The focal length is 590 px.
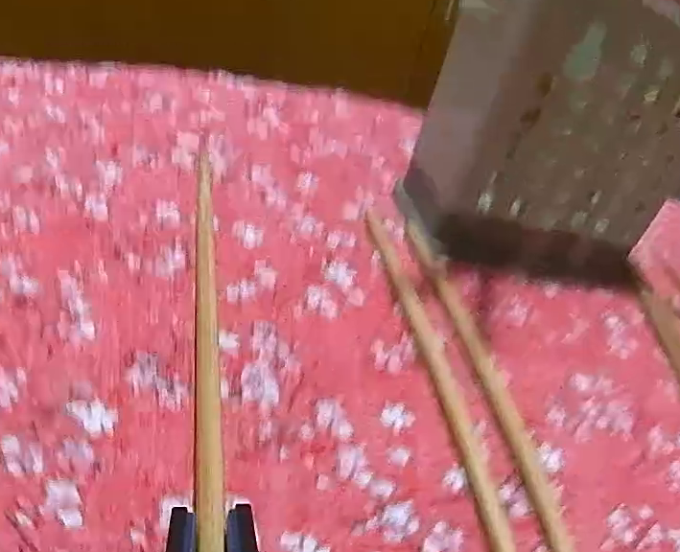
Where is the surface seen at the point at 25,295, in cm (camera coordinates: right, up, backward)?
(-10.2, -0.4, -17.5)

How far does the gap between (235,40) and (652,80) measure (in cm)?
120.7

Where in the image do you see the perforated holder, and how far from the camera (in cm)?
(568, 108), 22.2 cm

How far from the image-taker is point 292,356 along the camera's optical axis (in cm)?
18.8

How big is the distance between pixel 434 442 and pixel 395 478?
0.022 m

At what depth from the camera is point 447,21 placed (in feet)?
4.454

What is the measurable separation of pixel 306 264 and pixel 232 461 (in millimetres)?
95

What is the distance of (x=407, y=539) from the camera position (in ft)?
0.489

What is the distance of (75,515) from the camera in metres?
0.124

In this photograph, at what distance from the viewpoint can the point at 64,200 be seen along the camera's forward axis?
0.219m

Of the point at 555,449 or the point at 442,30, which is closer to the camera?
the point at 555,449

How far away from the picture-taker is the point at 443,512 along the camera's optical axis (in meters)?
0.160

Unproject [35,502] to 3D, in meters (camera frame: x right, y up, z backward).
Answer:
(-0.074, -0.055, -0.123)

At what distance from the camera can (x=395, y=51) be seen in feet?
4.544

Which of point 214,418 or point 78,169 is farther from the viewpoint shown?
point 78,169

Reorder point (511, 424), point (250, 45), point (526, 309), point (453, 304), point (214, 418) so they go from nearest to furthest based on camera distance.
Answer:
point (214, 418) → point (511, 424) → point (453, 304) → point (526, 309) → point (250, 45)

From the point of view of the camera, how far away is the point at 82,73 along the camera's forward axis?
1.034 feet

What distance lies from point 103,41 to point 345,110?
1071mm
